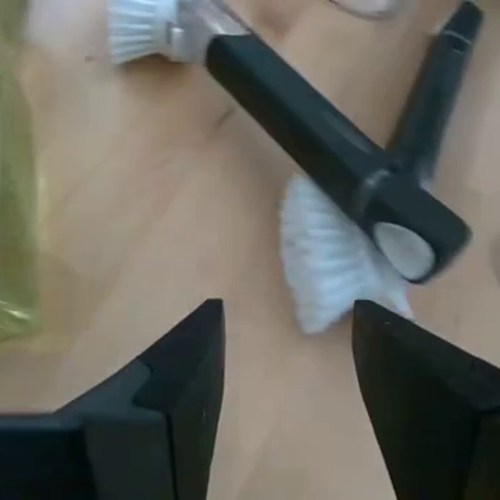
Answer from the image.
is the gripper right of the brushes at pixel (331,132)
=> No.
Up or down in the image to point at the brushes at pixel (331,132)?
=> Up.
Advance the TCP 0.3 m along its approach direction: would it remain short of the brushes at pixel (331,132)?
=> No.
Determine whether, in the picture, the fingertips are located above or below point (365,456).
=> Above.
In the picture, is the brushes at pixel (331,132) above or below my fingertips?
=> Above.
